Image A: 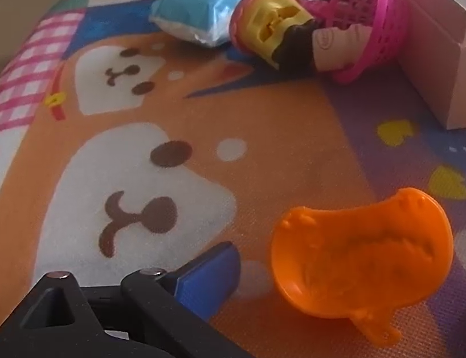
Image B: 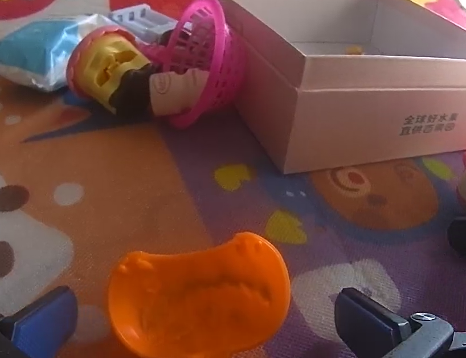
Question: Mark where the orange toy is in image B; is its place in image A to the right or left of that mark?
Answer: right

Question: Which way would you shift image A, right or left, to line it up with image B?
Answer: left

